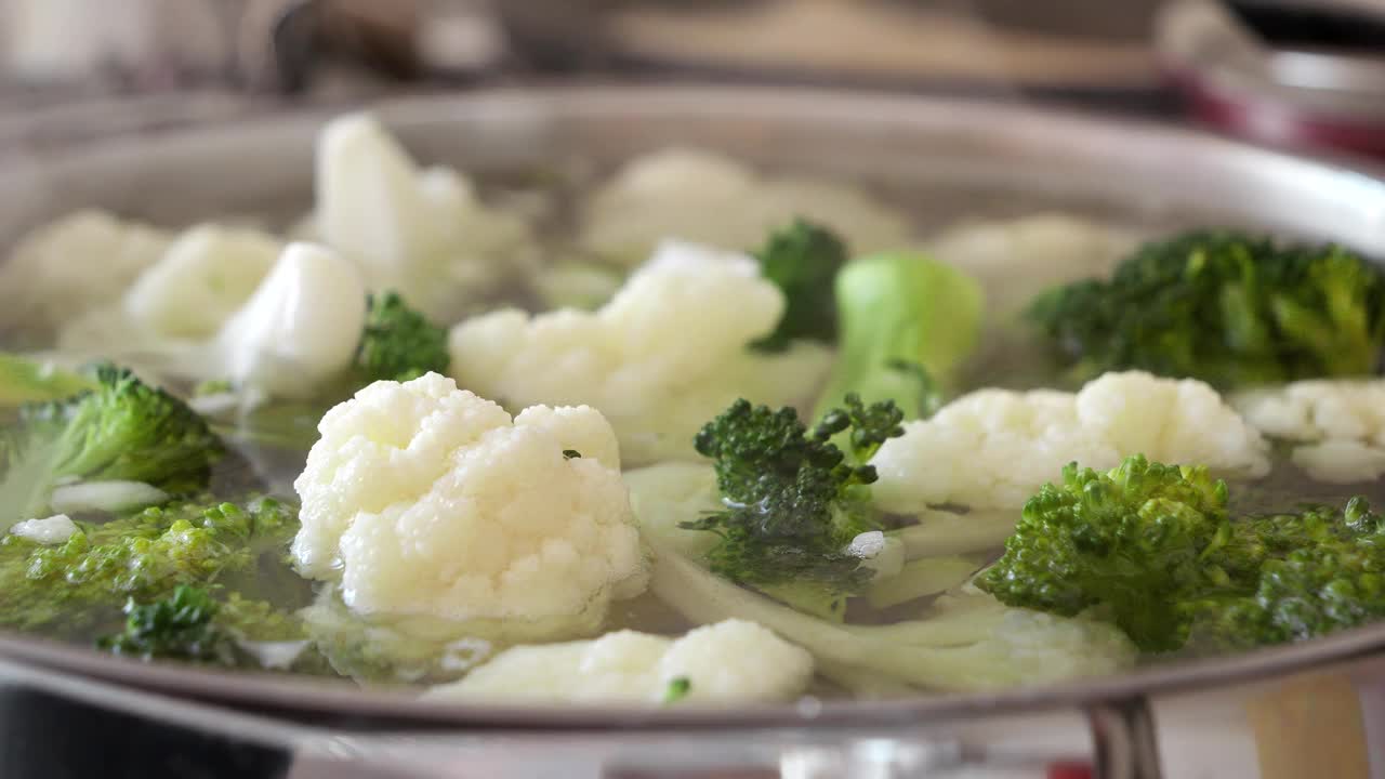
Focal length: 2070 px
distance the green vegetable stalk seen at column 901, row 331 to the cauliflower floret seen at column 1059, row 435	5 cm
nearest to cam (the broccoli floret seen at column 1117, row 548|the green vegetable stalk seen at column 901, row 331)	The broccoli floret
